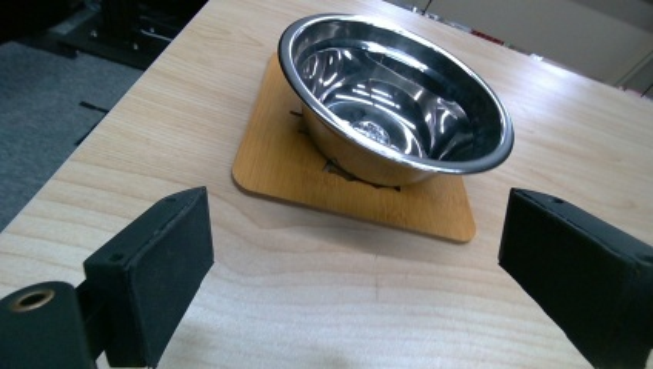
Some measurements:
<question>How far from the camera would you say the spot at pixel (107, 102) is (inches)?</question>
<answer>41.6 in</answer>
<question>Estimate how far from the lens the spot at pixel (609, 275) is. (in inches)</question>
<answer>2.6 in</answer>
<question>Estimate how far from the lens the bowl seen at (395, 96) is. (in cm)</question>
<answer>23.7 cm</answer>
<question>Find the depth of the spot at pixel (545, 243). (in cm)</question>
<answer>8.1 cm</answer>
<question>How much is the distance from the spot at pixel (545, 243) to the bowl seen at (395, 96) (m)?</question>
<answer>0.174 m</answer>
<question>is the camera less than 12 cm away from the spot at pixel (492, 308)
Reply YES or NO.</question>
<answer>NO</answer>
